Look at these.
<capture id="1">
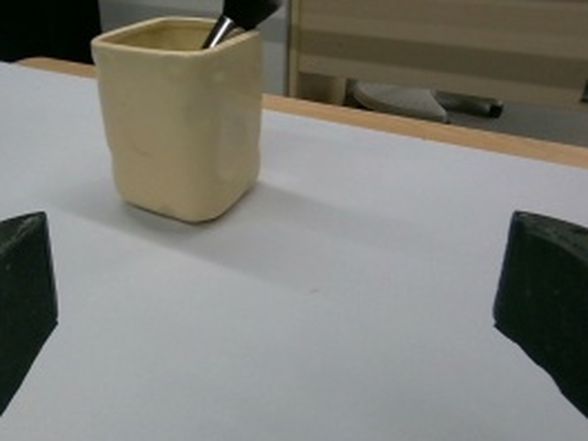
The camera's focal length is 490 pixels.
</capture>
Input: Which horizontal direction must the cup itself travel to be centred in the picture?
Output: right
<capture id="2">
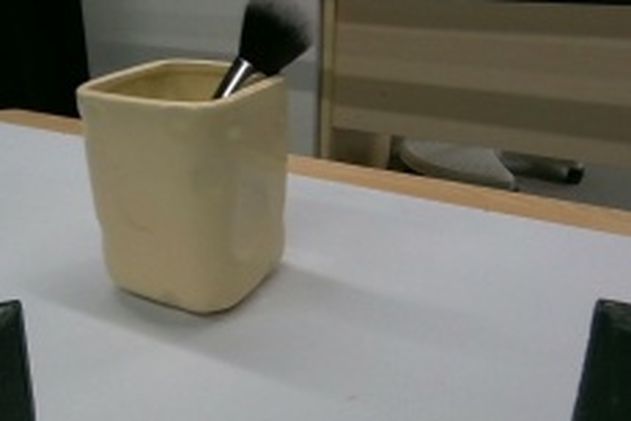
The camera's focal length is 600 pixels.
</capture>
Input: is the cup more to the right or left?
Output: left
